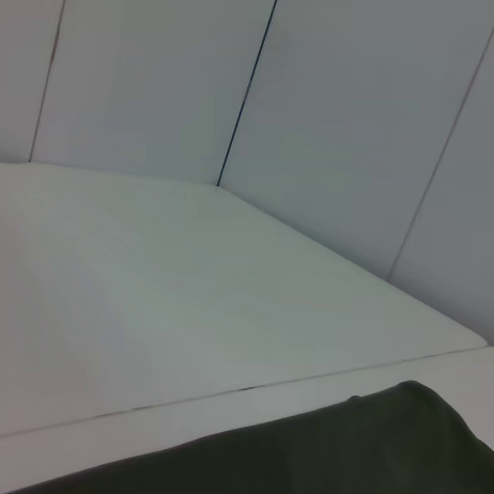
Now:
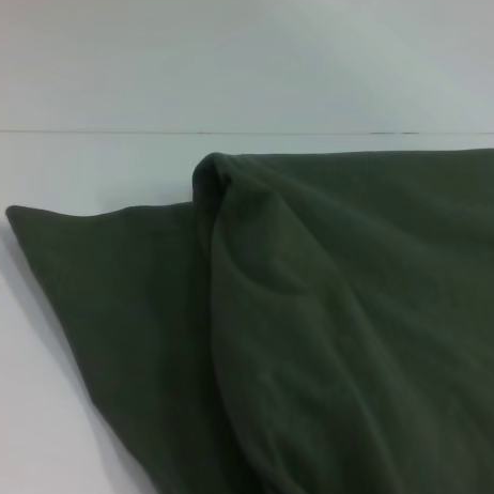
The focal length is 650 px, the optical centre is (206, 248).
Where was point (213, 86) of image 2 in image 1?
out of view
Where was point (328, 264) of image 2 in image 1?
out of view
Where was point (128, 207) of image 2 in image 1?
out of view
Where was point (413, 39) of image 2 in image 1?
[160, 282]
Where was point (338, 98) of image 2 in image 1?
[62, 373]
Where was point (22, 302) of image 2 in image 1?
out of view
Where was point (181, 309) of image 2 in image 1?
out of view
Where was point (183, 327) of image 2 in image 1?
out of view
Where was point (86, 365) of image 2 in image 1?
out of view
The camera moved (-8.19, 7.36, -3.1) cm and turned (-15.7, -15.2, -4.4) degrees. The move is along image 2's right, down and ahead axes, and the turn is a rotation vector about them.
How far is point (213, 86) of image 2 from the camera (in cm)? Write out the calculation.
Same point in image 1: out of view, so can't triangulate
Depth ≈ 48.3 cm
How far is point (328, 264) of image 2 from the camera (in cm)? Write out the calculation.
Same point in image 1: out of view, so can't triangulate
Depth ≈ 32.8 cm
